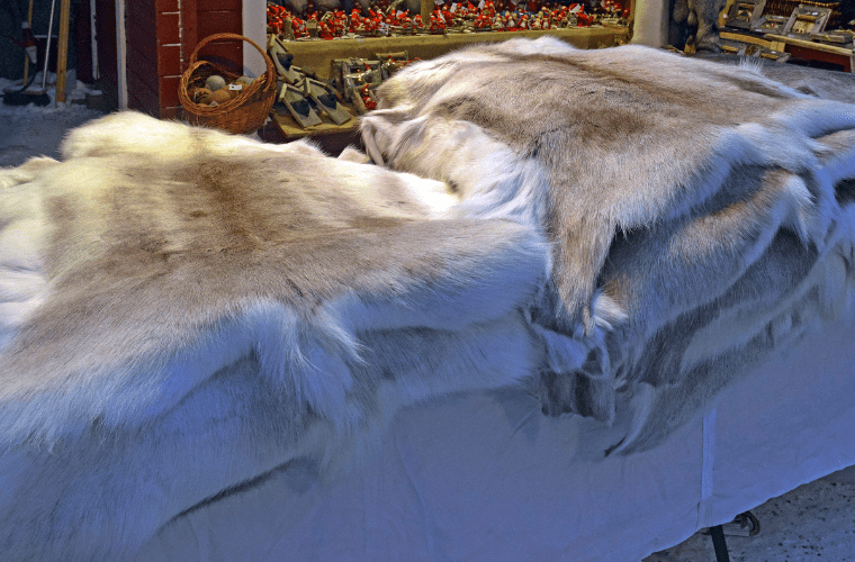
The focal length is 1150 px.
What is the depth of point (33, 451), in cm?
227.0
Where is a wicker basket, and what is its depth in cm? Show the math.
Location: (235, 107)
Edges: (182, 74), (269, 110)
Apparent size = sqrt((269 - 182)^2 + (110 - 74)^2) = 94 px
Physical size ≈ 34.7 cm
Depth = focal length * physical size / apparent size = 1150 * 34.7 / 94 = 424.5 cm
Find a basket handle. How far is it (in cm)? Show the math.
Location: (235, 37)
Edges: (197, 43), (275, 68)
Apparent size = sqrt((275 - 197)^2 + (68 - 43)^2) = 82 px
Physical size ≈ 30.2 cm
Depth = focal length * physical size / apparent size = 1150 * 30.2 / 82 = 423.5 cm
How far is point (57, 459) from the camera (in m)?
2.279
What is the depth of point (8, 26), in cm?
554.0
